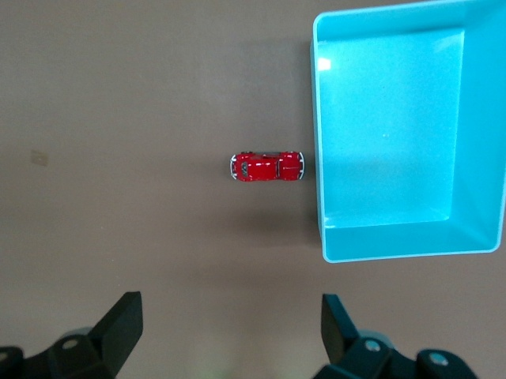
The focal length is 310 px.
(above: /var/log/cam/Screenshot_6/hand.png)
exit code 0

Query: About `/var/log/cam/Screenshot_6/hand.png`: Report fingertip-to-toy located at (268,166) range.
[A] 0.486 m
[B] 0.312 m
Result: [B]
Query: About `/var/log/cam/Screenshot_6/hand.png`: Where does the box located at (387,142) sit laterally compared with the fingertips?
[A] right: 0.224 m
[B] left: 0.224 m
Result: [A]
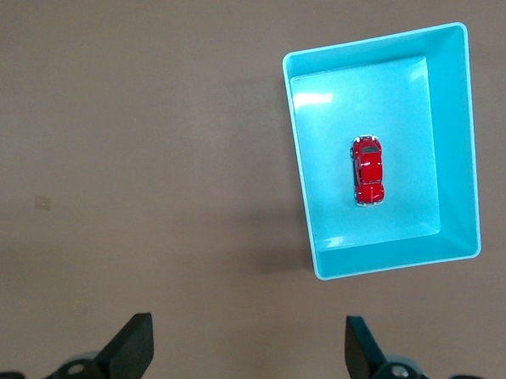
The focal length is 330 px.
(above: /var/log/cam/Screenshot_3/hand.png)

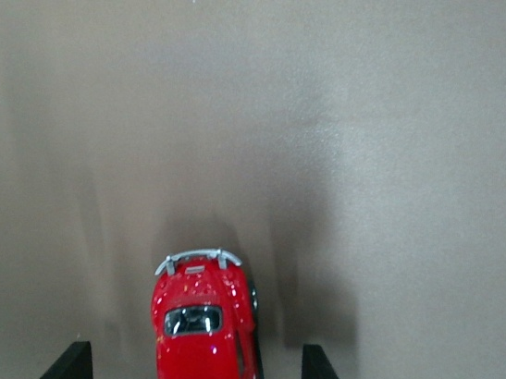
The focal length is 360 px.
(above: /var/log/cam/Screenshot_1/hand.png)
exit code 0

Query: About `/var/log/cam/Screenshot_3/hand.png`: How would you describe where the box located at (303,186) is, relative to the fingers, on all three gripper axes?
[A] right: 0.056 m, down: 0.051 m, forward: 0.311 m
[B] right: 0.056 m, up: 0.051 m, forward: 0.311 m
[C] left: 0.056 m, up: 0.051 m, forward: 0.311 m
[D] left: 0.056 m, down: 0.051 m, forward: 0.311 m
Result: [B]
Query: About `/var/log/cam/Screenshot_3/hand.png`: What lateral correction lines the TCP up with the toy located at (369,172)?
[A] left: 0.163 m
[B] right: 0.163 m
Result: [B]
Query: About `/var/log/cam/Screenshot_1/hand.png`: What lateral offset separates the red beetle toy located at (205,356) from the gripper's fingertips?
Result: right: 0.003 m
